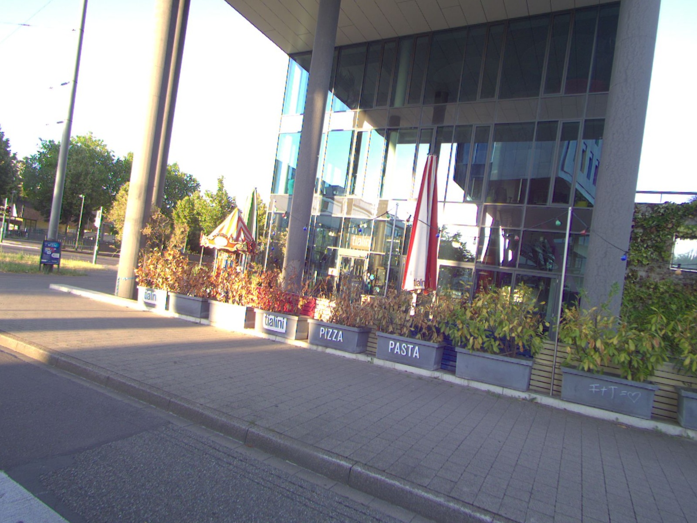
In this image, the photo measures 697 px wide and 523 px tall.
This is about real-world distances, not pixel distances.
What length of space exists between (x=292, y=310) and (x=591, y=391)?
195 inches

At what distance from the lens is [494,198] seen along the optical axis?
49.0 feet

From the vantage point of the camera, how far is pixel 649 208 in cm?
1700

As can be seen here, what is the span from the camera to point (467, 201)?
49.8 feet

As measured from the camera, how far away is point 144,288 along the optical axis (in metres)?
9.74

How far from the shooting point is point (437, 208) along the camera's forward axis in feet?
35.4

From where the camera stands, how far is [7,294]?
31.3 feet

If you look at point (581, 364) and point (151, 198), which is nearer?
point (581, 364)

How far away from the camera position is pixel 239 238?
38.1 ft

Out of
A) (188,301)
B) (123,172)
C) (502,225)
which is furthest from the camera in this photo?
(123,172)

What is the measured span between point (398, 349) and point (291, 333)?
209 cm

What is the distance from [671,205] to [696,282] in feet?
9.38

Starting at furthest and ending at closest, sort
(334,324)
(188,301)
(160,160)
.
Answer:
(160,160) → (188,301) → (334,324)

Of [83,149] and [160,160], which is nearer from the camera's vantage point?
[160,160]

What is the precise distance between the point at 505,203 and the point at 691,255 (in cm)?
810

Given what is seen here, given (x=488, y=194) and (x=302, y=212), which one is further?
(x=488, y=194)

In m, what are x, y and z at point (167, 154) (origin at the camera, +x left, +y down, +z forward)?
(5.79, -3.29, 13.69)

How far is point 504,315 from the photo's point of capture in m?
6.04

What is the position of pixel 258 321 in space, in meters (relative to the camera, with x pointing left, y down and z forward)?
(1.70, 1.09, 8.06)

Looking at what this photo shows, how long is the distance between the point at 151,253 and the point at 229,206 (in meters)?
19.9

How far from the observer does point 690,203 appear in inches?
783

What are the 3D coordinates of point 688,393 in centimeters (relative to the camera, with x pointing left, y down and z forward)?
(-392, 147, 504)

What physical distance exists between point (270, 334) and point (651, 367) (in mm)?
5778
